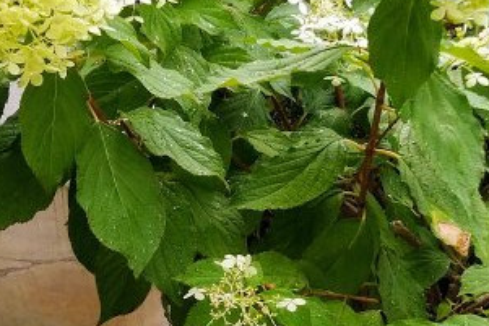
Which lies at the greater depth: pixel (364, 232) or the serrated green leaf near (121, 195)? Pixel (364, 232), it's more distant.
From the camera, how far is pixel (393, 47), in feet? Around 4.0 ft.
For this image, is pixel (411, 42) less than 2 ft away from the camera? No.
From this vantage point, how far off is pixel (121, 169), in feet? It's roughly 4.6 ft from the lens.
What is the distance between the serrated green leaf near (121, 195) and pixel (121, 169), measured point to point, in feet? roughly 0.1 ft
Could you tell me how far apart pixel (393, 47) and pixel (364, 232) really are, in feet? 1.4 ft
